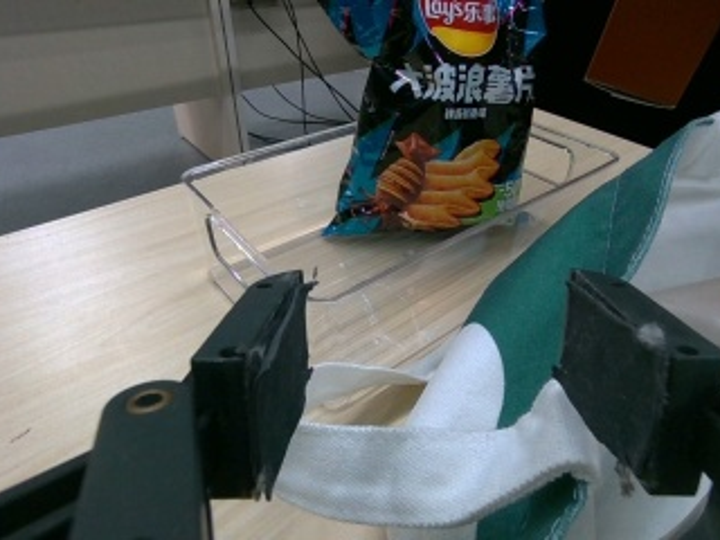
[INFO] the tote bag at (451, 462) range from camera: 5 inches
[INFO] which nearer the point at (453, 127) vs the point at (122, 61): the point at (453, 127)
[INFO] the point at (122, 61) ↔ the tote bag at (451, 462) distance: 62 inches
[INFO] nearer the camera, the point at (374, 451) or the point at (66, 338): the point at (374, 451)
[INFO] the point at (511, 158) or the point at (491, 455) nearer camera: the point at (491, 455)
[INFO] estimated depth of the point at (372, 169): 13 inches
